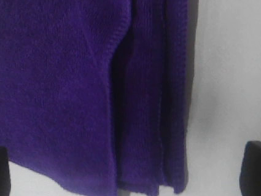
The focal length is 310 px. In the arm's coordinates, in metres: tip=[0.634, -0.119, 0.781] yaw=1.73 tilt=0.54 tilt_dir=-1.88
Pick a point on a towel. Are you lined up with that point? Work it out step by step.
Towel: at (68, 61)
Going straight down, the gripper lands at: (158, 140)
Offset right in the image ≈ -0.057 m
Offset up in the image ≈ 0.038 m
Image right, in the arm's axes = (cos(yaw), sin(yaw)) = (cos(1.73), sin(1.73)) = (-0.159, 0.987)
Image up, in the arm's axes = (-sin(yaw), cos(yaw)) = (-0.987, -0.159)
Move = offset right * image right + offset up * image up = -0.057 * (-0.159, 0.987) + 0.038 * (-0.987, -0.159) = (-0.028, -0.062) m
Goal = tip + move = (0.634, -0.119) + (-0.028, -0.062) = (0.606, -0.181) m
Length of the move = sqrt((-0.028)^2 + (-0.062)^2) = 0.068 m
Lined up (within 0.02 m)? 0.068 >= 0.02, so no
